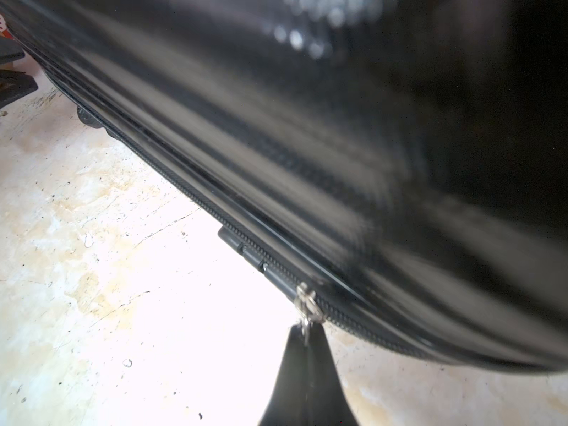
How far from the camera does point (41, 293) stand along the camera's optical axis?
0.820 feet

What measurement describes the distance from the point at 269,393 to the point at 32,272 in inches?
10.43

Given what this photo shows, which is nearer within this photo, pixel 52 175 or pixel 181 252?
pixel 181 252

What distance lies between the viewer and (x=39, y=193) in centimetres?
30.2

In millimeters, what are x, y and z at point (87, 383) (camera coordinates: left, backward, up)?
(162, -211, -132)

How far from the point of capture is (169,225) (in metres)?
0.26

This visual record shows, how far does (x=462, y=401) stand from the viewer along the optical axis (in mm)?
162

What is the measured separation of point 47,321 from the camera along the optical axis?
0.780 ft

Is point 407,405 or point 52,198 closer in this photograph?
point 407,405

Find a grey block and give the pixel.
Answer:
(242, 245)

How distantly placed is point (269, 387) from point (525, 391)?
0.18 m

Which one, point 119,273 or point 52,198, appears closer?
point 119,273

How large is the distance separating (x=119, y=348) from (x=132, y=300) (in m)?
0.04

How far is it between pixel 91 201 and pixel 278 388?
31.0 centimetres

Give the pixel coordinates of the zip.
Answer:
[189, 191]

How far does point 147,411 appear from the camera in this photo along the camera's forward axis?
0.640 ft

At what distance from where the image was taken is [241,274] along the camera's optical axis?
0.737ft

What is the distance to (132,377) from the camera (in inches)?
8.13

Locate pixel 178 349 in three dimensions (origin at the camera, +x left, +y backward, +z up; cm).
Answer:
(8.8, -20.9, -10.7)
